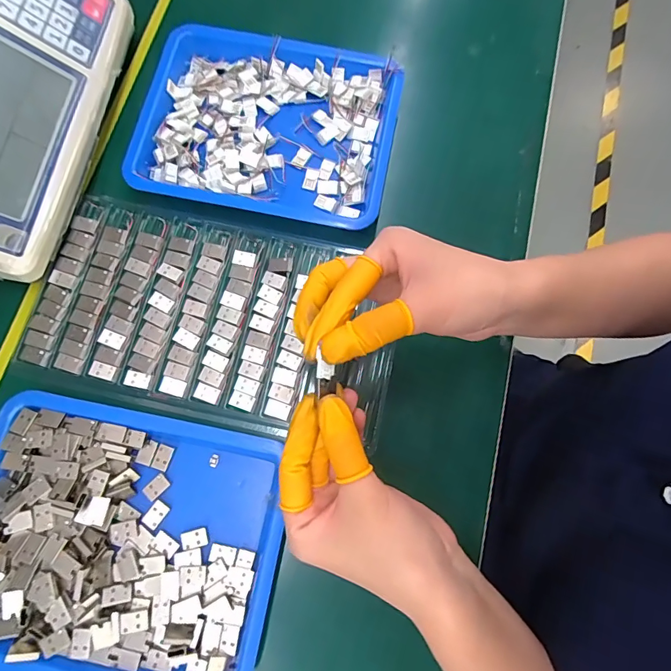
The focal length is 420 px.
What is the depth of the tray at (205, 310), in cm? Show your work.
Opposite edges: (42, 286), (393, 356)
Real span ≈ 29.0 cm
Apparent span = √((393 − 42)² + (356 − 286)²) = 358 px
Distance = focal length × real span ÷ apparent span = 420 × 29.0 ÷ 358 = 34.0 cm
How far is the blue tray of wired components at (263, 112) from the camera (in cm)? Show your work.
Opposite edges: (143, 102), (392, 148)
Real span ≈ 22.3 cm
Apparent span = √((392 − 143)² + (148 − 102)²) = 253 px
Distance = focal length × real span ÷ apparent span = 420 × 22.3 ÷ 253 = 37.0 cm
